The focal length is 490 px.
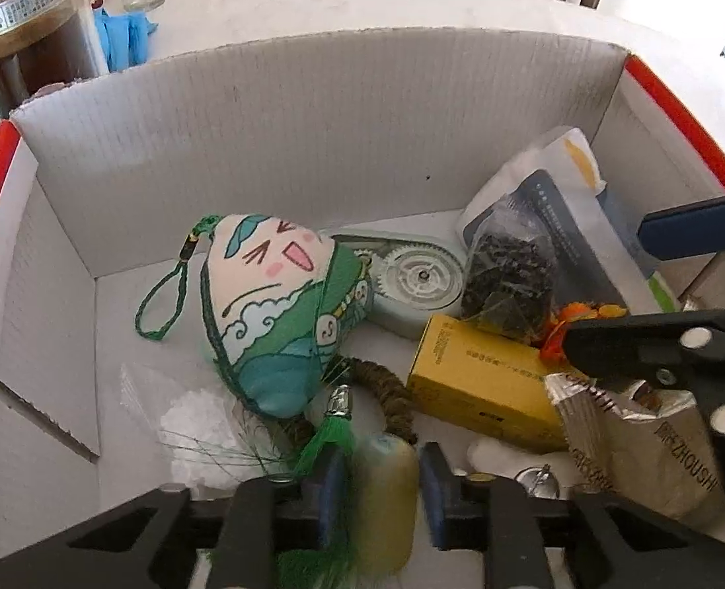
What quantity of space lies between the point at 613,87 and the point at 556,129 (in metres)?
0.038

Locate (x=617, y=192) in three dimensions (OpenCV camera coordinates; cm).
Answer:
(13.0, -5.5, 22.7)

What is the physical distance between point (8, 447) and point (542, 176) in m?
0.229

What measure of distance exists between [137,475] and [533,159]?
0.220m

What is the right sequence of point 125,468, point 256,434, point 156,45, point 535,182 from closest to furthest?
point 256,434, point 125,468, point 535,182, point 156,45

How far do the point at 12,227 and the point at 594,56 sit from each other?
0.821ft

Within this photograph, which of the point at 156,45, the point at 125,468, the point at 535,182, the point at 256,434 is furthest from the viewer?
the point at 156,45

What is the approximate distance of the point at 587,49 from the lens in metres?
0.191

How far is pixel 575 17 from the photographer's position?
0.462 meters

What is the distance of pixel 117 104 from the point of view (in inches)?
6.46

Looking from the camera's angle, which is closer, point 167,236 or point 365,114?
point 365,114

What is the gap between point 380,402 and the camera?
0.633 feet

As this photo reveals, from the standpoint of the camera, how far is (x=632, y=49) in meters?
0.436

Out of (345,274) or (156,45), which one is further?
(156,45)

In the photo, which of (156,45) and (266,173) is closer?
(266,173)

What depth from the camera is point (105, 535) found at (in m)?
0.072

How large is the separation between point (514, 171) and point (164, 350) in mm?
182

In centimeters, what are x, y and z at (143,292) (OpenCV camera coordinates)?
(-10.9, -0.3, 23.0)

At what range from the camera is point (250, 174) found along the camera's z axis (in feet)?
0.697

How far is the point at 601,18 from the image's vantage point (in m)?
0.476

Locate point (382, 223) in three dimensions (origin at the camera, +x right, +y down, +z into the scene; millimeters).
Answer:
(11, -37, 258)

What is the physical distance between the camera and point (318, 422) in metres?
0.177

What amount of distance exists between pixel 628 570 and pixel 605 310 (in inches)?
5.83
